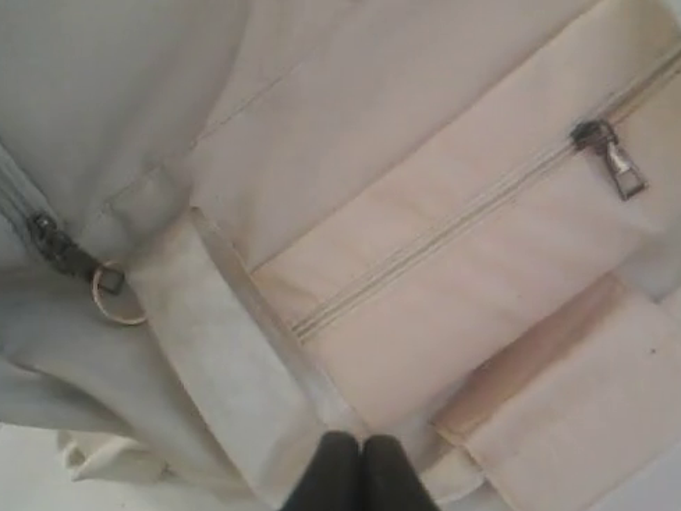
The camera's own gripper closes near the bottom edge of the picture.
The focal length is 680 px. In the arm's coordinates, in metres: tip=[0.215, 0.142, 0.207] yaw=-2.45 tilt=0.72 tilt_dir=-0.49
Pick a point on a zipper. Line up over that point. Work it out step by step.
Zipper: at (595, 135)
Going straight down, the gripper lands at: (495, 507)
Error right in the picture ≈ 0.052 m
Error up in the picture ≈ 0.137 m
Picture right, in the arm's axes = (cos(yaw), sin(yaw)) = (cos(-2.45), sin(-2.45)) = (-0.770, -0.638)
Picture up, in the arm's axes = (-sin(yaw), cos(yaw)) = (0.638, -0.770)
Move = error right × picture right + error up × picture up = 0.052 × (-0.770, -0.638) + 0.137 × (0.638, -0.770) = (0.047, -0.139) m
Goal = tip + move = (0.215, 0.142) + (0.047, -0.139) = (0.262, 0.003) m
Distance to move = √(0.047² + (-0.139)²) = 0.147 m
Lined up already (within 0.02 m)? 0.147 ≥ 0.02, so no
